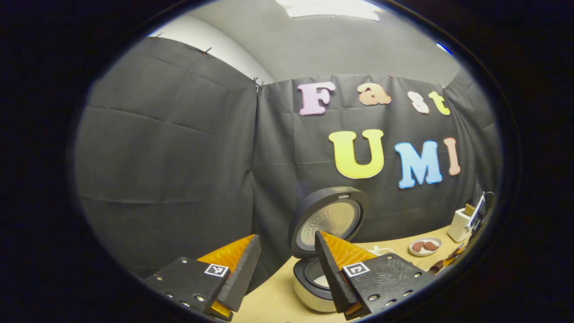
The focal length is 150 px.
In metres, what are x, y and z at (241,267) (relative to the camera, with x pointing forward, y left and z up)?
(0.077, 0.035, -0.092)

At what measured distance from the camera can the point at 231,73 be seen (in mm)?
908

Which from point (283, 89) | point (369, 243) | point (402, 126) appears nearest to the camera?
point (369, 243)

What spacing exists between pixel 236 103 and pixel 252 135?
0.323m

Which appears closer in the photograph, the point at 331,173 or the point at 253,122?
the point at 331,173

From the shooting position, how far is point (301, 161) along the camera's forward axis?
36.62 inches

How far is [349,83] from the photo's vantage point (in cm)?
93.6

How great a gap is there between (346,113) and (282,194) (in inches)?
30.69

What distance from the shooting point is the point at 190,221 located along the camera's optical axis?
529 millimetres

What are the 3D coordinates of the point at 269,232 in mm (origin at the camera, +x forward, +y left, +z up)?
(896, 119, -562)

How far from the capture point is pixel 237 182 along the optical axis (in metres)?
0.886

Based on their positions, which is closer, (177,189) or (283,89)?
(177,189)

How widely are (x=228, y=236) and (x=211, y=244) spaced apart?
0.436 feet

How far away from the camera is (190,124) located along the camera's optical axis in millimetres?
612

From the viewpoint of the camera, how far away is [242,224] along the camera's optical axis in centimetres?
83.7

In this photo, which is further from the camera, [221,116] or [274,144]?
[274,144]

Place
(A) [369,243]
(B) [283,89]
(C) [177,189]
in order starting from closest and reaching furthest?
(C) [177,189] → (A) [369,243] → (B) [283,89]

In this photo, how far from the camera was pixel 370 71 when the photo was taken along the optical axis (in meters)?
1.773

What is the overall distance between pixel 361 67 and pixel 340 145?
7.476 ft

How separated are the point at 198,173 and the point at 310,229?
0.605 m

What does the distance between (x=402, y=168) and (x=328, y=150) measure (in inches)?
20.02

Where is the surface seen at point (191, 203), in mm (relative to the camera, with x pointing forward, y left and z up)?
(560, 465, -229)

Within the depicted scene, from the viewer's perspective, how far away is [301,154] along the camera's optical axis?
3.090 ft
